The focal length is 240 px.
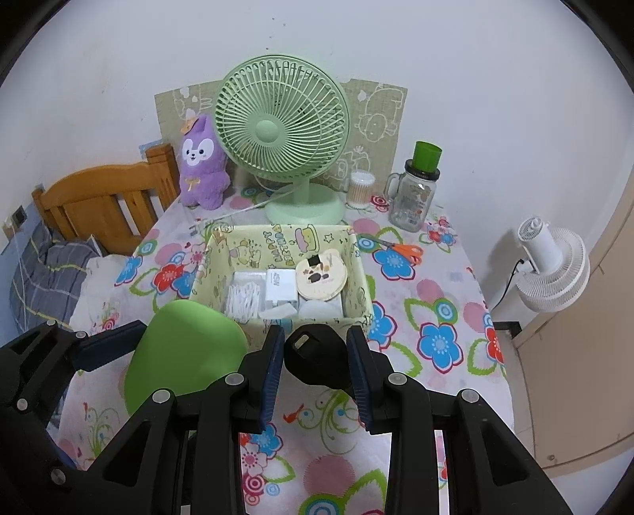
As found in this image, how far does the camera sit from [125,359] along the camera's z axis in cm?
27.0

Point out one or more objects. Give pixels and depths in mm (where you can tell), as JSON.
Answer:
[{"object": "green desk fan", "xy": [283, 135], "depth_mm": 294}, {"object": "purple plush toy", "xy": [202, 163], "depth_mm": 450}, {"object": "white charger", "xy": [277, 283], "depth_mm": 341}, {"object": "green cap", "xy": [427, 158], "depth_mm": 376}, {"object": "white fan", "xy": [555, 262]}, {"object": "cotton-swab jar", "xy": [359, 189], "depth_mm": 499}]

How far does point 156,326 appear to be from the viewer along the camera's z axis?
12.4 centimetres

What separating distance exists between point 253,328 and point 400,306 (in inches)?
9.29

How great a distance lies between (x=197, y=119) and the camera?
43.0cm

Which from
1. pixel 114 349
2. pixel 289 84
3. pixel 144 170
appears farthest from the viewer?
pixel 144 170

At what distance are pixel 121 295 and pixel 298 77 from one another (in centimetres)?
45.7

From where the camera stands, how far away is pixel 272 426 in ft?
0.79

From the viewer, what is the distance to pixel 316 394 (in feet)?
0.89

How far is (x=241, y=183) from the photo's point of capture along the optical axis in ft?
1.93

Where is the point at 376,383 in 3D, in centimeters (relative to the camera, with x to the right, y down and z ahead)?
(2.1, 3.9, 7.7)

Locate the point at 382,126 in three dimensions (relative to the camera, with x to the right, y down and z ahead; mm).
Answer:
(151, -323, 462)

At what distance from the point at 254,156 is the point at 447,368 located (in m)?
0.42

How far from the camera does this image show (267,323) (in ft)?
0.74

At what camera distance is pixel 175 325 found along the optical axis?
0.12 metres

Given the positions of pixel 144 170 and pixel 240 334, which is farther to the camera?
pixel 144 170

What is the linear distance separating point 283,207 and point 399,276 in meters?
0.27

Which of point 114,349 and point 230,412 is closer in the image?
point 230,412
